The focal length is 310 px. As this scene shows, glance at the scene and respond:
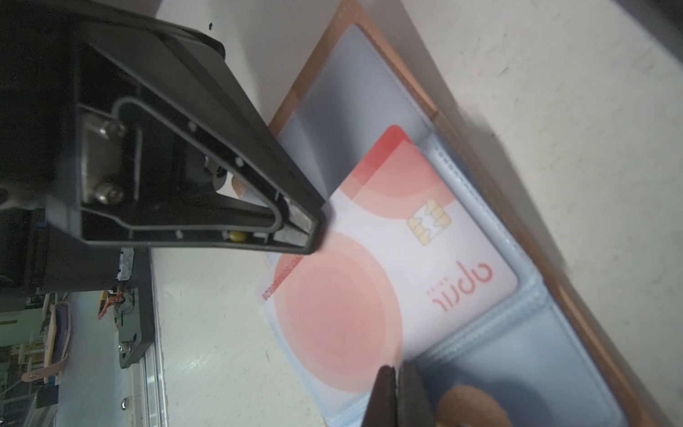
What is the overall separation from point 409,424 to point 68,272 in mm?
348

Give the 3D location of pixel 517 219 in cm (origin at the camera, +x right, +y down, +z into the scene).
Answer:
(4.9, 0.2, 8.0)

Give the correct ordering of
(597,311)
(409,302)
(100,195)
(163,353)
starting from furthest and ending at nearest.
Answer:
(163,353), (100,195), (409,302), (597,311)

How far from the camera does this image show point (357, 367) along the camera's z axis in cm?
10.3

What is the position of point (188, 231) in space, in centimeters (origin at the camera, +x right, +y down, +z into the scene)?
(-5.6, 0.6, 11.9)

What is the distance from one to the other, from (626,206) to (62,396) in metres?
0.71

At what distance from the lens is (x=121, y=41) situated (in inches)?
3.89

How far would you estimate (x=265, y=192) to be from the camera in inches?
4.41

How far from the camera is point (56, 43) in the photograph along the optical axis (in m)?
0.10

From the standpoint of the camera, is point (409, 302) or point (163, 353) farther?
point (163, 353)

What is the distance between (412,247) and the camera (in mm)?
89

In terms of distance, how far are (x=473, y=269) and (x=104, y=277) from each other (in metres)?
0.36

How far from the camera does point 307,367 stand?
0.388ft

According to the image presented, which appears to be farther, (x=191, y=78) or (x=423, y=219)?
(x=191, y=78)

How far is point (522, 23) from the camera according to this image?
0.08 meters

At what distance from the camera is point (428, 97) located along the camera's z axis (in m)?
0.10

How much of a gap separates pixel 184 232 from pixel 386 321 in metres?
0.08

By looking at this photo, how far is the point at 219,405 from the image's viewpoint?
0.19m

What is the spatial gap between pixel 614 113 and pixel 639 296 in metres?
0.04

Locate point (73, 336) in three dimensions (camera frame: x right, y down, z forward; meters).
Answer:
(-0.407, 0.176, 0.515)

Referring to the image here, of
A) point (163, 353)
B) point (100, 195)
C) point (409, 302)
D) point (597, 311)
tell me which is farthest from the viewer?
point (163, 353)

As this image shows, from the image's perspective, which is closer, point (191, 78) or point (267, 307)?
point (191, 78)

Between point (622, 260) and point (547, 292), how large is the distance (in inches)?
0.69
